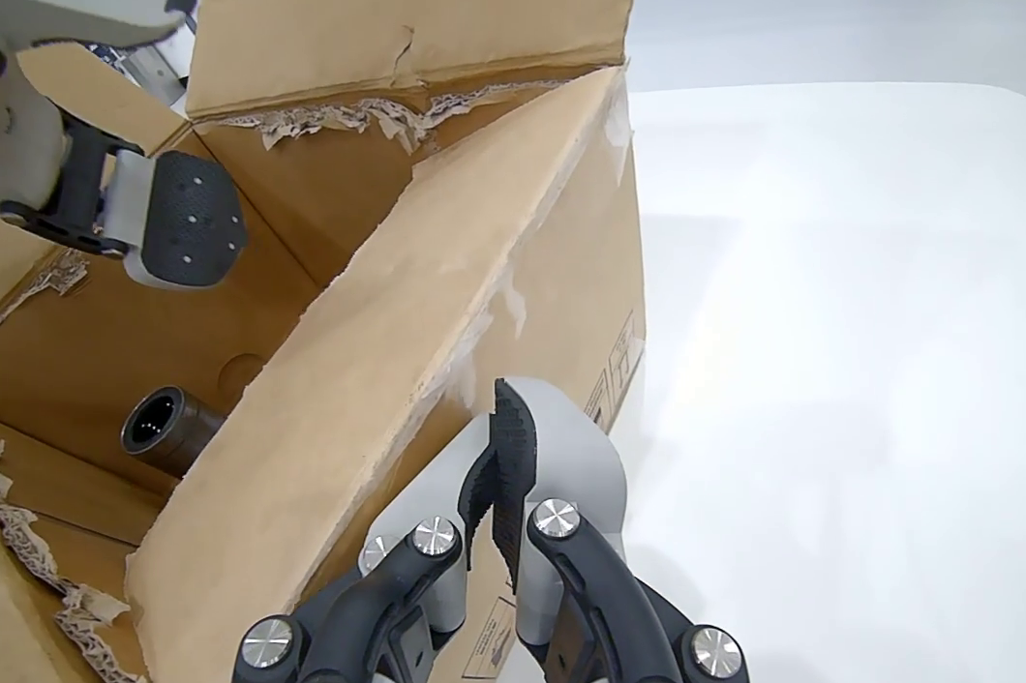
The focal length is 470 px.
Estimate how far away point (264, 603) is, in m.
0.112
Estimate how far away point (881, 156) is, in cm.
29.6
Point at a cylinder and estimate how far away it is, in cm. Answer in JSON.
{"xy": [156, 426], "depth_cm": 29.3}
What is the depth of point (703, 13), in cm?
162.8
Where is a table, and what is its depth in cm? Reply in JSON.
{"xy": [835, 293], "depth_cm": 25.9}
